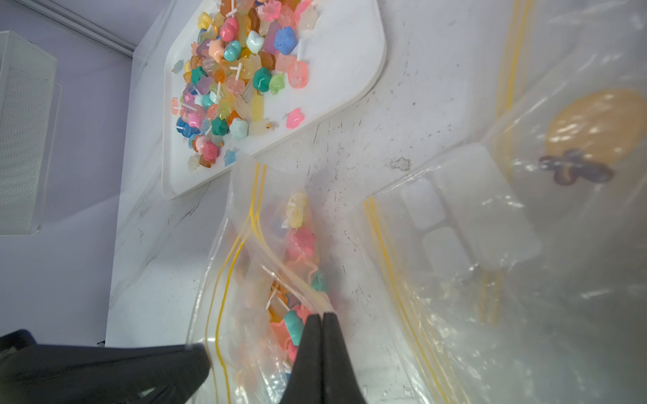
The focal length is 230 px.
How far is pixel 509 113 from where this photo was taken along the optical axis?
0.126 m

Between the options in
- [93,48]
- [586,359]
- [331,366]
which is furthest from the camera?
[93,48]

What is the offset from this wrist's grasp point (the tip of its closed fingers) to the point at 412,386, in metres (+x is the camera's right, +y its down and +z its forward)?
(0.058, 0.060, 0.046)

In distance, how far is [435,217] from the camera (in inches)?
5.54

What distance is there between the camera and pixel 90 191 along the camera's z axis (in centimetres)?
54.9

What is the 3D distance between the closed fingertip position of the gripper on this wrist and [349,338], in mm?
91

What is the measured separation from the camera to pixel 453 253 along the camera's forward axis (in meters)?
0.134

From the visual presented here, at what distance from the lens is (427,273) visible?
14.2 centimetres

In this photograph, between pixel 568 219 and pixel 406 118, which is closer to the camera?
pixel 568 219

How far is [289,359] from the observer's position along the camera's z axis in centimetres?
17.4

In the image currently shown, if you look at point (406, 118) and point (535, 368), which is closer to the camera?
point (535, 368)

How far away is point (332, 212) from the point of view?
7.44 inches

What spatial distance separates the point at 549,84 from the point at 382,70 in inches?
3.89

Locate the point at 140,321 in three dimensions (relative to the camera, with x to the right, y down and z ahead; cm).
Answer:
(-31.9, 20.8, 40.4)

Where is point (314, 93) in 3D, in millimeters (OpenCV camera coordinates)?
(-4, -90, 210)

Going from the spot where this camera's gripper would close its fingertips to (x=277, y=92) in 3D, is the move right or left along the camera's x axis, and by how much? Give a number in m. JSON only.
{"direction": "left", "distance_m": 0.044}

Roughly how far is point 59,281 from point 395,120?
744 millimetres

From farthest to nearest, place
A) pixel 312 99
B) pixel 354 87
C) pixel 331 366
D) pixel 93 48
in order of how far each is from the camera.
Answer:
pixel 93 48
pixel 312 99
pixel 354 87
pixel 331 366

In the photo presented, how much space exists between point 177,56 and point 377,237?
1.543 feet

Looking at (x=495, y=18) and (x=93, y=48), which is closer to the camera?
(x=495, y=18)

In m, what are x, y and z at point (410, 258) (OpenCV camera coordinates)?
(0.060, 0.037, 0.148)

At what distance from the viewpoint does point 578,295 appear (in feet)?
0.344

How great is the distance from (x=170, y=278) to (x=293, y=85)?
0.328 m

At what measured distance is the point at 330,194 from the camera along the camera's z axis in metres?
0.192

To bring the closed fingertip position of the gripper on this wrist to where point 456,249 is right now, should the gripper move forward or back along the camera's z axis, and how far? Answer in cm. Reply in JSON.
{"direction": "forward", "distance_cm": 3.8}

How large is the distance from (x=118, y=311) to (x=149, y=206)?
234 millimetres

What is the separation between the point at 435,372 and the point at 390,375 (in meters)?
0.030
